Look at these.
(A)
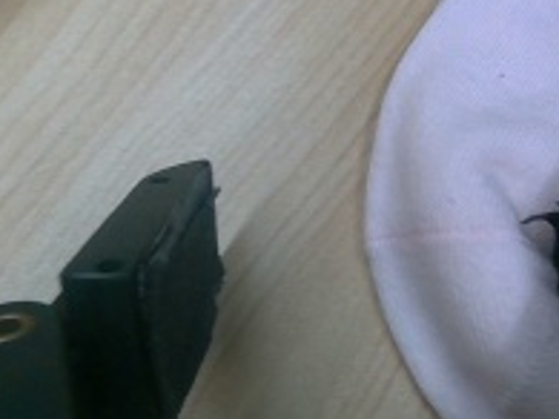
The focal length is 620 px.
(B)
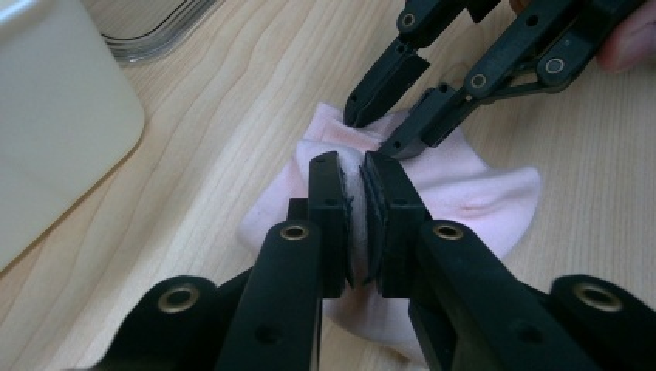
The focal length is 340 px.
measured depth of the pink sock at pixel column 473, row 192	13.1 cm
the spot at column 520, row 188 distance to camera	13.6 cm
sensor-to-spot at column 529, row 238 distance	14.4 cm
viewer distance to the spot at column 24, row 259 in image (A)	11.0 cm
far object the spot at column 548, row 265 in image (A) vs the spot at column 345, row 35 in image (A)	the spot at column 345, row 35 in image (A)
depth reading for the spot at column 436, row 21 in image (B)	13.7 cm
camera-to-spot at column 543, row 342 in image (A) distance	8.5 cm
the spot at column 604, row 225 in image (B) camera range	14.8 cm
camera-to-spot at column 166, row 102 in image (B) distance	17.7 cm
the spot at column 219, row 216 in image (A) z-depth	11.1 cm
